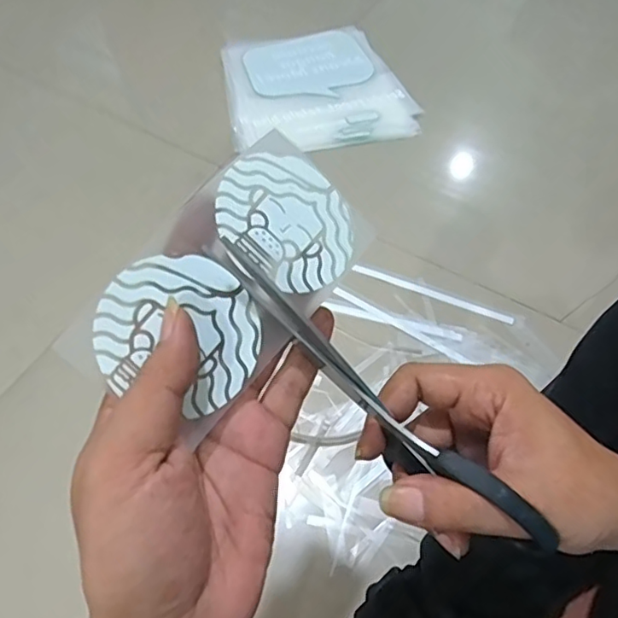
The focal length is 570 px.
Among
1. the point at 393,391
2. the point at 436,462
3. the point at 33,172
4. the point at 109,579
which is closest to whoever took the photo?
the point at 109,579

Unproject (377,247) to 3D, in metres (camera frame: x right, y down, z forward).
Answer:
(0.090, -0.081, 0.747)

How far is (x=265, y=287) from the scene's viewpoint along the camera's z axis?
249 mm

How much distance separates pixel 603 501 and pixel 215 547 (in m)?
0.174

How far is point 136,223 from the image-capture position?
75.4cm

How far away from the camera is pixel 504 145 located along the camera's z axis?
0.820m

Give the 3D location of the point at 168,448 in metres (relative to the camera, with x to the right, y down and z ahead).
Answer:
(-0.053, 0.052, 0.213)

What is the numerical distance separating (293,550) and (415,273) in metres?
0.368

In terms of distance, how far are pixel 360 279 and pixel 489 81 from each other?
656mm

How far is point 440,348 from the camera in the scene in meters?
0.689

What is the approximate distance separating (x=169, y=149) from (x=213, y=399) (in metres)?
0.670

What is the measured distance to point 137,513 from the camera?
7.63 inches

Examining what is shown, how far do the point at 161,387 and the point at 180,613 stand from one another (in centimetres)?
8.3

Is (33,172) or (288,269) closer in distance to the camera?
(288,269)

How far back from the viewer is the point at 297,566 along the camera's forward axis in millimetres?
564

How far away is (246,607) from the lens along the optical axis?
0.752 ft

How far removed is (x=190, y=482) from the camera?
21.2 centimetres

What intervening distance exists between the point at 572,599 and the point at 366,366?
0.996 feet

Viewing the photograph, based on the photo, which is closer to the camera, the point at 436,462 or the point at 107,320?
the point at 107,320

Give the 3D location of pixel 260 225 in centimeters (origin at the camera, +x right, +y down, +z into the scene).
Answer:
(-2.2, -3.7, 25.3)

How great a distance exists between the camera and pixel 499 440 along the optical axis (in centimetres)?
27.5

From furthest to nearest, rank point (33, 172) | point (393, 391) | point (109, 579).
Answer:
point (33, 172)
point (393, 391)
point (109, 579)
